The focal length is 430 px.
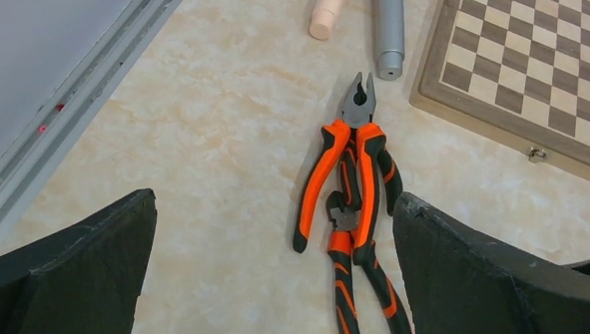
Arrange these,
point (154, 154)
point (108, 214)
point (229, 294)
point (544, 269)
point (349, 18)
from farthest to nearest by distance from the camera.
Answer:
point (349, 18)
point (154, 154)
point (229, 294)
point (108, 214)
point (544, 269)

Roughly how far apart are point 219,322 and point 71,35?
13.12 inches

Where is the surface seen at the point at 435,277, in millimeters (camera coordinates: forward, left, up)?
(113, -36, -28)

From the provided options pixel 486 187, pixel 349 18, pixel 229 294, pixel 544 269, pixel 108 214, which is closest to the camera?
pixel 544 269

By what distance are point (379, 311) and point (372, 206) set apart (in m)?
0.090

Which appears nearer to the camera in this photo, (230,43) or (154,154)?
(154,154)

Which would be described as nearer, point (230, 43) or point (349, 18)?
point (230, 43)

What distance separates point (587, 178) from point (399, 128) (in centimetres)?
21.3

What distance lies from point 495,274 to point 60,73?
1.586 ft

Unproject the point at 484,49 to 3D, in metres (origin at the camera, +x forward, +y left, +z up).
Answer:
(0.504, -0.219, 0.137)

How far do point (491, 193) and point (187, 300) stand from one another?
317mm

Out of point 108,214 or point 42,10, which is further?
point 42,10

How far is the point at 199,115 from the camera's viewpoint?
0.424m

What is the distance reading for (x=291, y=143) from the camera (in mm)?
431

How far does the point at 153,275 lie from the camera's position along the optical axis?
353 millimetres

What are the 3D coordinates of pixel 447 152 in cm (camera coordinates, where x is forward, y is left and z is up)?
(46.4, -16.0, 1.6)

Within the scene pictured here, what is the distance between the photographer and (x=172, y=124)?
0.414 metres

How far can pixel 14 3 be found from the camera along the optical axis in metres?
0.350

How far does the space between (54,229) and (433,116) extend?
1.286 feet

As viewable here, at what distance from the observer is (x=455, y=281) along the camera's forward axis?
102 mm

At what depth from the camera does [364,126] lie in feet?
1.349

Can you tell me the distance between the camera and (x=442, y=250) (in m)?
0.108

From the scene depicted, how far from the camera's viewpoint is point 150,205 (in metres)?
0.145
